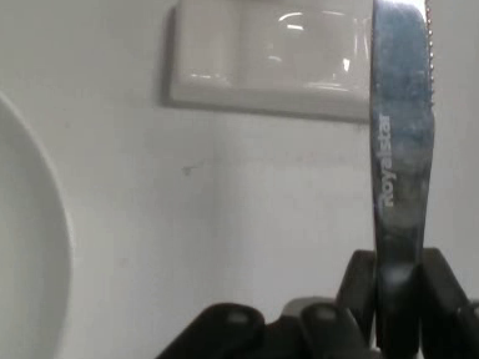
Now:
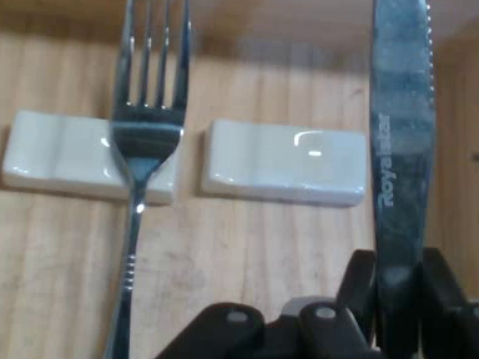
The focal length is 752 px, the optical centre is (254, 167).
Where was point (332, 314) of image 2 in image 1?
on the gripper
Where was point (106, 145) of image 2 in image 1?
out of view
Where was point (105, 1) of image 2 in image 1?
out of view
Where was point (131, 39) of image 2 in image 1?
out of view
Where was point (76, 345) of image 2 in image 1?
out of view
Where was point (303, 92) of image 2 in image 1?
out of view
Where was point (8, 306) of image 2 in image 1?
out of view
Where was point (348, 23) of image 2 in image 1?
out of view
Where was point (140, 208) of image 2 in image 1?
out of view
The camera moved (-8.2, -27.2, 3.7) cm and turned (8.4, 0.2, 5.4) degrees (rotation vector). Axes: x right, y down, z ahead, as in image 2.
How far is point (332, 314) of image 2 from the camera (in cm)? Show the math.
In image 1: it moves with the camera, so can't triangulate
Depth by eye ≈ 14.0 cm
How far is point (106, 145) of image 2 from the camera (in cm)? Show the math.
In image 1: out of view, so can't triangulate
Depth by eye ≈ 33.3 cm
